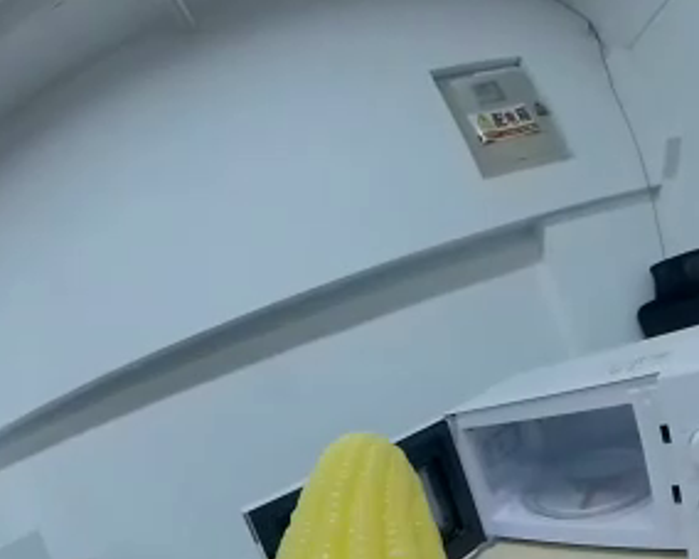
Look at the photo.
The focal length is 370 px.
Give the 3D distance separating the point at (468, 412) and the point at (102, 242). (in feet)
The segment joining the point at (468, 412) and the point at (102, 242) has a length of 5.2 ft.
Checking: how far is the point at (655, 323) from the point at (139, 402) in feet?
The segment joining the point at (655, 323) and the point at (139, 402) has a length of 7.0 ft.
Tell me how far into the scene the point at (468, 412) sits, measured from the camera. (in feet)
The camera depth at the point at (468, 412) is 1.8 ft.
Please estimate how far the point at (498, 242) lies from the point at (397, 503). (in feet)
Measured in 3D, the distance from the point at (498, 242) to the point at (397, 503) is 5.2 ft.
